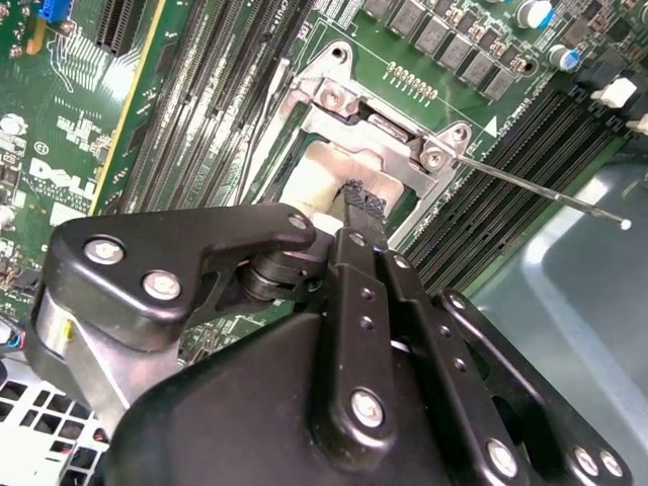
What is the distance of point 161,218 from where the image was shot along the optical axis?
84mm

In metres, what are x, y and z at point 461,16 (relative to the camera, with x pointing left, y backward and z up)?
(-0.047, -0.134, 0.075)

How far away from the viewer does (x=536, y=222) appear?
0.180m

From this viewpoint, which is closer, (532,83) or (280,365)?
(280,365)

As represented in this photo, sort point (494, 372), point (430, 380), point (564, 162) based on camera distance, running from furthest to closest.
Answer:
point (564, 162) > point (494, 372) > point (430, 380)

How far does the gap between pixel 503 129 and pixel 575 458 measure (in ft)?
0.390

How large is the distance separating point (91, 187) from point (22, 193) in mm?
29

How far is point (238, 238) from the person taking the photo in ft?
0.301

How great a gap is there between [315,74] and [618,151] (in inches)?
5.01

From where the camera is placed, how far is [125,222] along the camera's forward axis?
0.077 m

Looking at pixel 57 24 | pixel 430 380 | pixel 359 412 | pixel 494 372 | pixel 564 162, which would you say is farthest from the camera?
pixel 564 162

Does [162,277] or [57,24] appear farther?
[57,24]

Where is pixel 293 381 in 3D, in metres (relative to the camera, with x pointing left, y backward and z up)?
(0.005, -0.068, -0.024)

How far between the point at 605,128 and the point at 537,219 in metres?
0.045

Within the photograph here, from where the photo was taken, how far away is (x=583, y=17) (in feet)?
0.446

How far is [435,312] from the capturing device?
0.102 meters

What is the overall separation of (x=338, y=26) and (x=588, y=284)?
0.136 m

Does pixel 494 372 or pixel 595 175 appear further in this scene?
pixel 595 175

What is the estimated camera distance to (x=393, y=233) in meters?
0.179

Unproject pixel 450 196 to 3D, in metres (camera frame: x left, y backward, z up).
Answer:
(-0.055, -0.172, 0.019)

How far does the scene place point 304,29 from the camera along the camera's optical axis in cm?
13.5

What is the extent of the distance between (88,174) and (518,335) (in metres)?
0.192

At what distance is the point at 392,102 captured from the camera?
0.491ft
